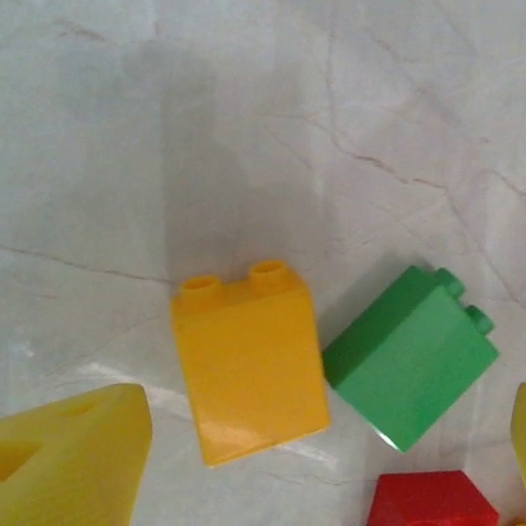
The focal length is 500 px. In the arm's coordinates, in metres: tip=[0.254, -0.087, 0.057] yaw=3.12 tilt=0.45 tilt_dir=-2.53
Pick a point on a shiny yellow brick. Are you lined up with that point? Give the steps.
Shiny yellow brick: at (250, 360)
Going straight down, the gripper lands at: (290, 354)
Offset right in the image ≈ -0.010 m
Offset up in the image ≈ 0.001 m
Image right, in the arm's axes = (cos(yaw), sin(yaw)) = (cos(3.12), sin(3.12)) = (-1.000, 0.022)
Image up, in the arm's axes = (-sin(yaw), cos(yaw)) = (-0.022, -1.000)
Move = offset right × image right + offset up × image up = -0.010 × (-1.000, 0.022) + 0.001 × (-0.022, -1.000) = (0.010, -0.001) m
Target = tip + move = (0.254, -0.087) + (0.010, -0.001) = (0.264, -0.088) m
Distance to move = √(0.010² + (-0.001)²) = 0.010 m
Lined up (within 0.02 m)? 0.010 < 0.02, so yes
